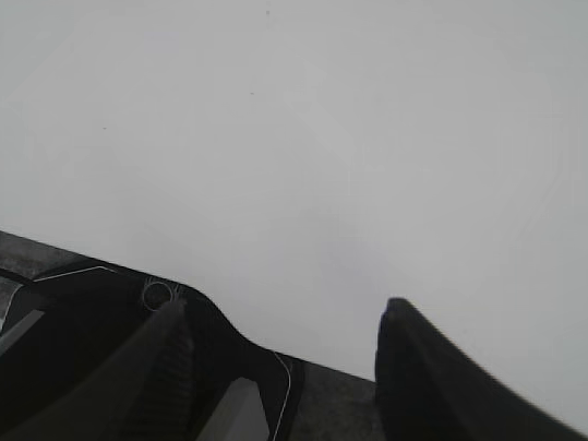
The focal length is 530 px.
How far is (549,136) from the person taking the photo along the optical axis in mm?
349

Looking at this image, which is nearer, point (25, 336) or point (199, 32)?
point (199, 32)

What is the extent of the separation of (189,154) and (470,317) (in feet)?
0.692

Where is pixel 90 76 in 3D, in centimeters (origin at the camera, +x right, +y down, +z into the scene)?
(-14.0, -9.9, 36.4)

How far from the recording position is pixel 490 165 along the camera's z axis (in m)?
0.349

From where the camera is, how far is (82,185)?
360 mm

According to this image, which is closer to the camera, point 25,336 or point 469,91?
point 469,91

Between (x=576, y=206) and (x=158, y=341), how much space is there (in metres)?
0.323

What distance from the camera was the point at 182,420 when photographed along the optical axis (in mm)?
112

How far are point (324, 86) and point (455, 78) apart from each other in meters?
0.086

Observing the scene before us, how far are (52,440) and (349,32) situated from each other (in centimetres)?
33.5

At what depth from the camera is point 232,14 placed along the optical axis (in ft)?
1.190

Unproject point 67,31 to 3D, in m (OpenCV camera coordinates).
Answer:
(-0.157, -0.131, 0.367)

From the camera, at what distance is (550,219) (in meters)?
0.345

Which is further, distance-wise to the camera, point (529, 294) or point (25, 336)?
point (25, 336)

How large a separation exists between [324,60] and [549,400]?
0.258 meters

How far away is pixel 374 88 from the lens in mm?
355

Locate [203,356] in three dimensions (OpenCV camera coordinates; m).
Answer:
(-0.159, 0.238, 0.946)

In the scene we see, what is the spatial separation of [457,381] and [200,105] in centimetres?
30.7

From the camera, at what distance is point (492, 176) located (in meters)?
0.349

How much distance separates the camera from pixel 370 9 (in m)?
0.359
